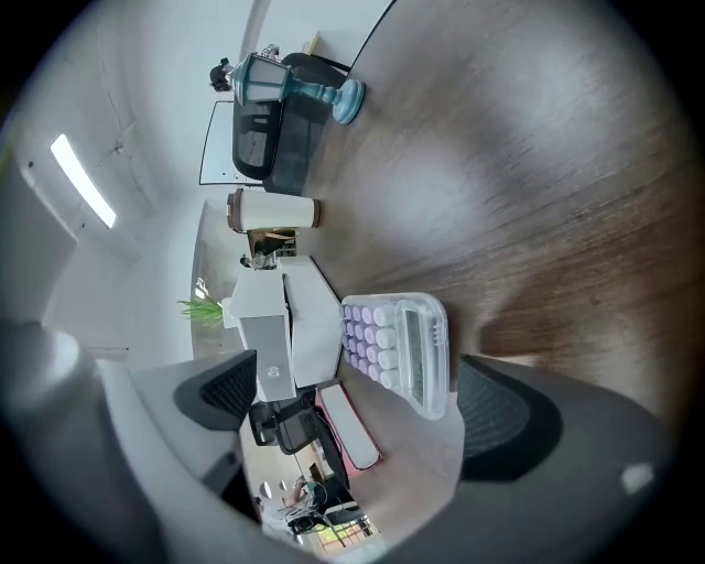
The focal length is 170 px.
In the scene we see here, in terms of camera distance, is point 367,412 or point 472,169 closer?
point 472,169

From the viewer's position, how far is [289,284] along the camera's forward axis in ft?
0.94

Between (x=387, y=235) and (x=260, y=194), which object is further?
(x=260, y=194)

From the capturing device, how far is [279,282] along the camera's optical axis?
275 mm

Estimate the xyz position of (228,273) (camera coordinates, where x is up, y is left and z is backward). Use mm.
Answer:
(84, 3653, -4196)

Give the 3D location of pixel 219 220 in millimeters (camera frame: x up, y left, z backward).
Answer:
(1301, 3116, -3153)

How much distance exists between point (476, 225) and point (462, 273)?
1.28 inches

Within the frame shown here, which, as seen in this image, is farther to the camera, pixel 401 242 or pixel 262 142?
pixel 262 142

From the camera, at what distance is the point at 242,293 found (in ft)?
0.74

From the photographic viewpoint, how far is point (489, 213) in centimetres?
7.9

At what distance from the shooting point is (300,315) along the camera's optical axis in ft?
0.74

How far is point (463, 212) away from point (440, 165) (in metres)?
0.04

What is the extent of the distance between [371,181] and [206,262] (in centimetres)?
562.6

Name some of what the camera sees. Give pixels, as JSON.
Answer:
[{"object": "table", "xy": [530, 198]}, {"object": "calculator", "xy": [398, 350]}]

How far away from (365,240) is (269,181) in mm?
591

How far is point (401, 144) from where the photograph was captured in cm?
12.9

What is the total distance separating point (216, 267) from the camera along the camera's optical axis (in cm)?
401.8

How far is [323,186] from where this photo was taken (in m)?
0.32
